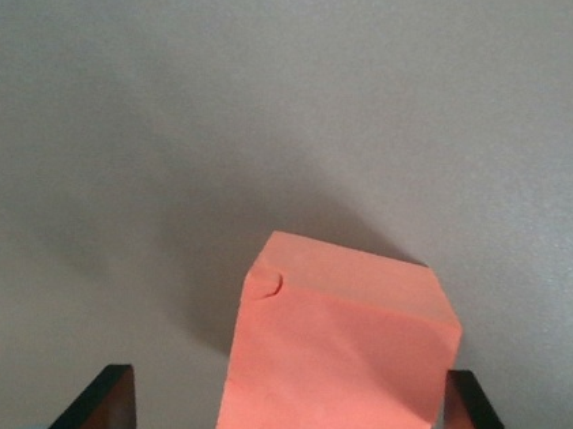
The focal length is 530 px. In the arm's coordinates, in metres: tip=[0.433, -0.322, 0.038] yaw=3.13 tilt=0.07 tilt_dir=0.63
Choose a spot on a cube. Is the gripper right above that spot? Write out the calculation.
Cube: pixel (340, 387)
Where the gripper would land: (291, 396)
Gap right in the picture ~ 0.016 m
Gap up in the picture ~ 0.009 m
Picture right, in the arm's axes = (cos(yaw), sin(yaw)) = (cos(3.13), sin(3.13)) = (-1.000, 0.012)
Picture up, in the arm's axes = (-sin(yaw), cos(yaw)) = (-0.012, -1.000)
Move = gap right * picture right + gap up * picture up = 0.016 * (-1.000, 0.012) + 0.009 * (-0.012, -1.000) = (-0.016, -0.009) m
Goal = tip + move = (0.433, -0.322) + (-0.016, -0.009) = (0.417, -0.331) m
Distance to move = sqrt((-0.016)**2 + (-0.009)**2) = 0.018 m
Lined up (within 0.02 m)? 0.018 < 0.02, so yes
